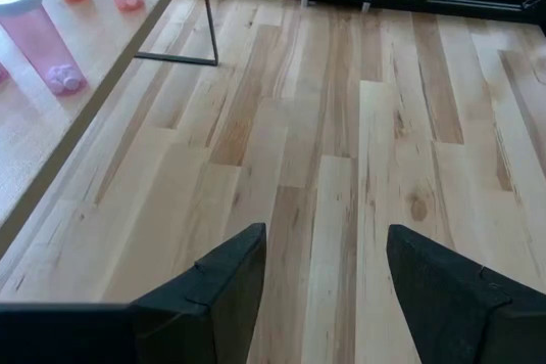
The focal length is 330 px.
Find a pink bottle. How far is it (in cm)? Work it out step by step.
Pixel: (22, 23)
Edges: (21, 49), (52, 25)
Apparent span = √((52 - 21)² + (49 - 25)²) = 39 px
True span ≈ 2.3 cm
Distance = focal length · true span / apparent span = 330 · 2.3 / 39 = 19.5 cm
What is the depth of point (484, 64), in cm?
50.5
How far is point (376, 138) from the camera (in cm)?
41.0
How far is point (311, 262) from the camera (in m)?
0.318
